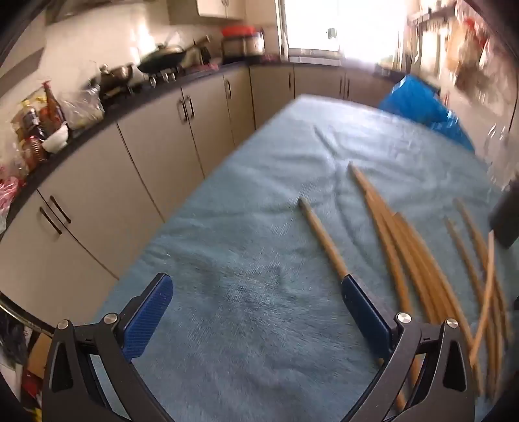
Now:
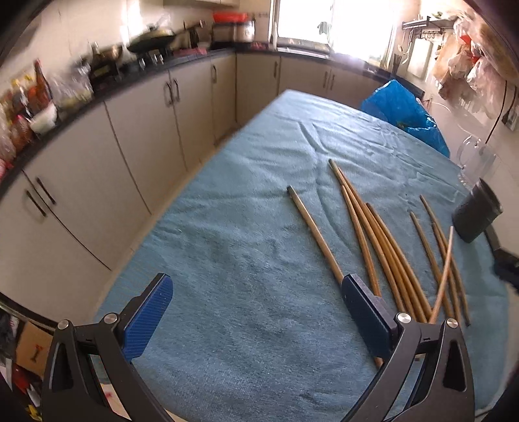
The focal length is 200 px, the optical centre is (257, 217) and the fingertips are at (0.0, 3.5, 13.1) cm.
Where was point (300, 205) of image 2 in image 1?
[314, 220]
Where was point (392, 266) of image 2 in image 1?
[432, 291]
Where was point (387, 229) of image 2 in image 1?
[423, 243]
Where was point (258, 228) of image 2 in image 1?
[260, 252]
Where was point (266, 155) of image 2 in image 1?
[275, 164]
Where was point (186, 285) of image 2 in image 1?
[169, 321]
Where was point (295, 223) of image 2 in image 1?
[307, 245]
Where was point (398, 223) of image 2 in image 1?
[435, 235]
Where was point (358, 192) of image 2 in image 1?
[386, 200]
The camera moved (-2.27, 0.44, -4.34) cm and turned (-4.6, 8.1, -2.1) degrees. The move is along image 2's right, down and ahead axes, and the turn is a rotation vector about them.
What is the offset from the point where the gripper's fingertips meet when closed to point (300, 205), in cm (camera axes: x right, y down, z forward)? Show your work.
Same point in image 1: (314, 220)
Lens distortion: small
Without the rotation = (314, 220) rotated by (4.6, -8.1, 2.1) degrees = (285, 206)
Disparity in x = 285 - 300 = -15 px
Pixels from centre = 285 - 257 = 28 px
Depth = (focal length * move right - pixels from centre * move ahead) / disparity = (200 * (-2.27) - 28 * (-4.34)) / (-15) = (-454 - (-121.52)) / (-15) = -332.48 / (-15) = 22.2 cm
Right of the camera = (x - centre x) * depth / focal length = (300 - 257) * 22.2 / 200 = 4.8 cm
Down from the camera = (y - centre y) * depth / focal length = (205 - 217) * 22.2 / 200 = -1.3 cm
From the fingertips = (right, down, depth) - fingertips = (4.8, -1.3, 22.2) - (0.0, 3.5, 13.1) = (4.8, -4.8, 9.1) cm
Between the fingers? no
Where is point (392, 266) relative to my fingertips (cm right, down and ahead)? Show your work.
Same point in image 1: (432, 291)
Lens distortion: too large to triangulate
Depth ~ 18.3 cm
Right of the camera ~ 15.3 cm
Down from the camera ~ 5.5 cm
From the fingertips = (right, down, depth) - fingertips = (15.3, 5.5, 18.3) - (0.0, 3.5, 13.1) = (15.3, 2.0, 5.2) cm
Between the fingers? no
